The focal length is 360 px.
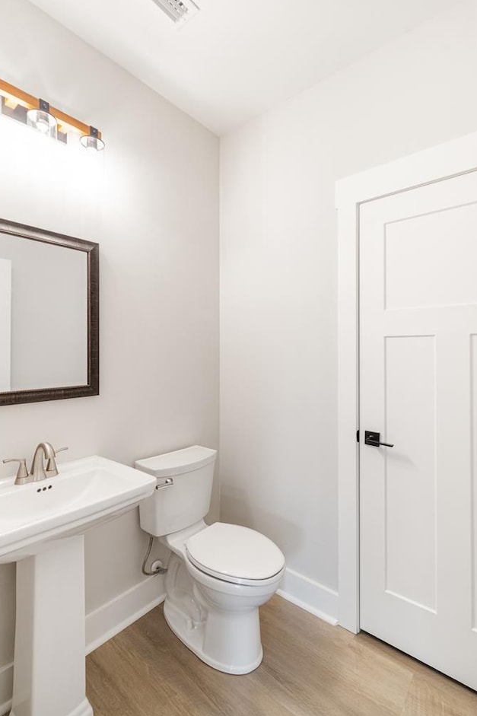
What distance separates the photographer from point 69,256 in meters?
1.55

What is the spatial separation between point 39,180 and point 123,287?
1.77ft

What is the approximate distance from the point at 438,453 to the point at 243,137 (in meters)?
2.00

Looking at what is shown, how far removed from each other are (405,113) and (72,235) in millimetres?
1523

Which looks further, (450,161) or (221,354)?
(221,354)

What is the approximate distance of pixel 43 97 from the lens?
147 centimetres

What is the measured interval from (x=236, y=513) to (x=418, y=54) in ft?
8.07

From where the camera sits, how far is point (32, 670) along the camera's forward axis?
1174 mm

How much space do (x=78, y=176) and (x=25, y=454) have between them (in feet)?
3.88

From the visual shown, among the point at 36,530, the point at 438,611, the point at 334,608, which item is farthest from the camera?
the point at 334,608

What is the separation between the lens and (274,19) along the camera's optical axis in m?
1.50

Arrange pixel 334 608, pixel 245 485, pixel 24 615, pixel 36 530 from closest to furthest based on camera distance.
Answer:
pixel 36 530 → pixel 24 615 → pixel 334 608 → pixel 245 485

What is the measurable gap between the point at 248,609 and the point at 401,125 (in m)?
2.14

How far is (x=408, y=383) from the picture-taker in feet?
5.13

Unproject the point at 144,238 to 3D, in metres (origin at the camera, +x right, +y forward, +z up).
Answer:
(-0.48, 1.84, 0.61)

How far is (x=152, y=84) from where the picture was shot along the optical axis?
6.05ft

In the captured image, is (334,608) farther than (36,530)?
Yes

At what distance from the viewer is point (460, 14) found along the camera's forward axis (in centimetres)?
141

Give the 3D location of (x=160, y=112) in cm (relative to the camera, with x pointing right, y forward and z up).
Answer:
(-41, 192, 130)

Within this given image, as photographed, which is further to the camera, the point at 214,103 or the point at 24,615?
the point at 214,103

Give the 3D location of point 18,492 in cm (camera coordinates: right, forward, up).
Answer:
(-78, 129, -48)

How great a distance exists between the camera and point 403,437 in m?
1.58

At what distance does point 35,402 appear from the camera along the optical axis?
1.44m
